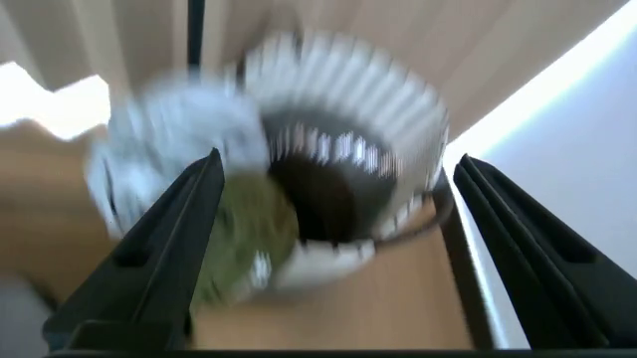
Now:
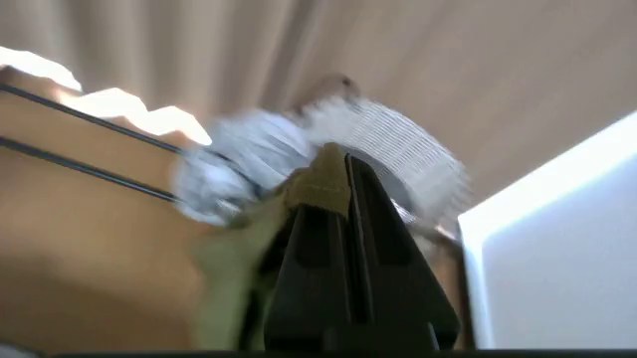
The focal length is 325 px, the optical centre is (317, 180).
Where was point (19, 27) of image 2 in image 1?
out of view
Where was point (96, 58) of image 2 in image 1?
out of view
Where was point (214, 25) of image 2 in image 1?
out of view
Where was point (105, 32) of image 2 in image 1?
out of view
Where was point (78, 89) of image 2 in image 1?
out of view
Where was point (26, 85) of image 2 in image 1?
out of view
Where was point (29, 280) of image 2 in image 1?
out of view
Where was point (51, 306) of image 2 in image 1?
out of view
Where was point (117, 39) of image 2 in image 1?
out of view
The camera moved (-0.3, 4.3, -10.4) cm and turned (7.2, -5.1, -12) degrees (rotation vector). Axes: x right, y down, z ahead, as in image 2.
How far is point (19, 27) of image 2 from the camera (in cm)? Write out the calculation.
Same point in image 1: out of view, so can't triangulate
Depth ≈ 76.2 cm
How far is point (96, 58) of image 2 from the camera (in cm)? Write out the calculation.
Same point in image 1: out of view, so can't triangulate
Depth ≈ 87.1 cm
